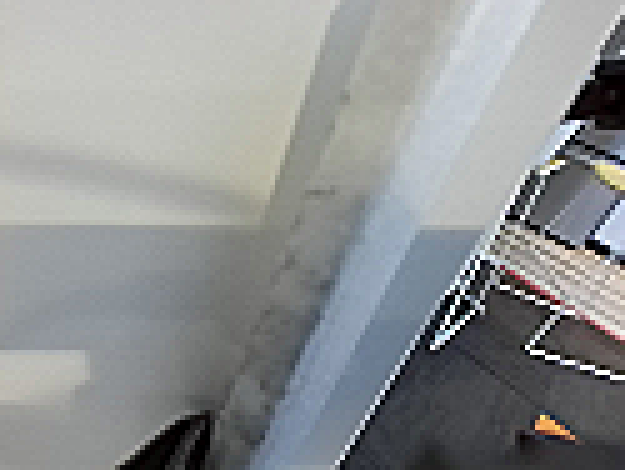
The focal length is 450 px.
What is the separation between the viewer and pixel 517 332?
2.17 metres

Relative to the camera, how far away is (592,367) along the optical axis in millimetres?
2153

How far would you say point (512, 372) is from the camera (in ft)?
6.21

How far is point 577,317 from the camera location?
8.251ft

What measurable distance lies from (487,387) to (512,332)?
50.4 cm

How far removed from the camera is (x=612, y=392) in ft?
6.72

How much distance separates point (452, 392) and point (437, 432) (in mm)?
229

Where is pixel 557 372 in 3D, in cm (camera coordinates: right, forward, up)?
(106.6, 201.7, -60.2)

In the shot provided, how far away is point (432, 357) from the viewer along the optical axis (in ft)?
5.83

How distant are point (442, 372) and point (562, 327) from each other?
1019mm

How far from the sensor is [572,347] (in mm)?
2232

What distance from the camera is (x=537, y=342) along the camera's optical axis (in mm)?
2163

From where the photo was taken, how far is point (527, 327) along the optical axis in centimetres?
226.0

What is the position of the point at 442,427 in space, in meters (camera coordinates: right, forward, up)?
(0.426, 1.490, -0.635)

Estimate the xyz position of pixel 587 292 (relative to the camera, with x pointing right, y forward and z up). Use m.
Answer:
(1.579, 2.687, -0.334)
